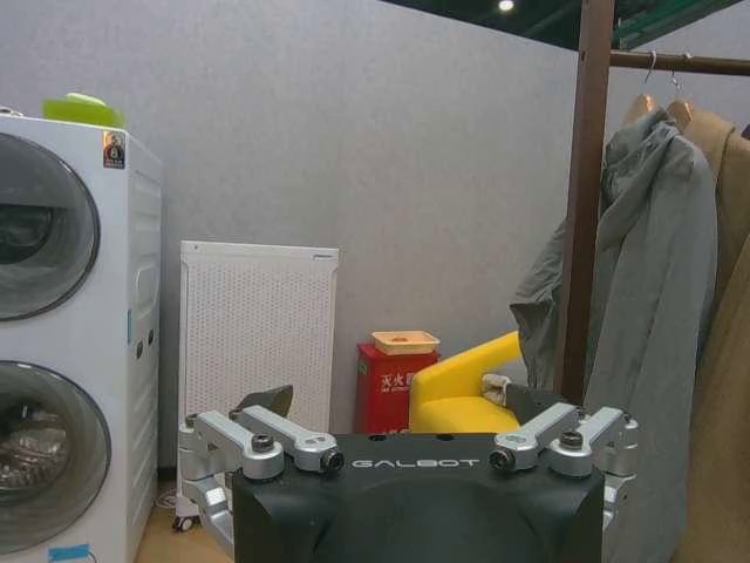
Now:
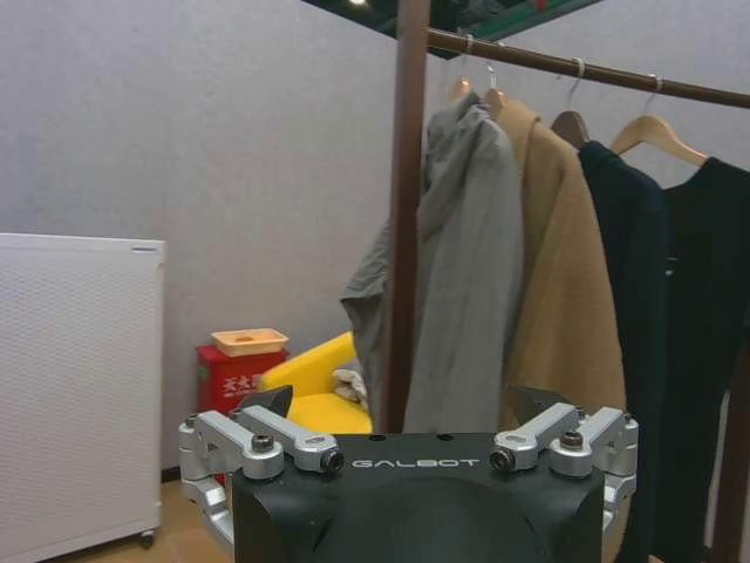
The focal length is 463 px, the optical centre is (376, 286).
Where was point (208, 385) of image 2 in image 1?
[366, 380]
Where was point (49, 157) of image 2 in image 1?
[249, 180]
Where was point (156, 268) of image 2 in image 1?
[331, 272]
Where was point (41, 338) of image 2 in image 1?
[245, 329]
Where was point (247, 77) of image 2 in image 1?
[408, 98]
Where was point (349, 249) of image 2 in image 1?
[499, 256]
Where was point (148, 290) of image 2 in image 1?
[325, 291]
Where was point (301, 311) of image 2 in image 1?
[451, 316]
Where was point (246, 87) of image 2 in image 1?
[407, 106]
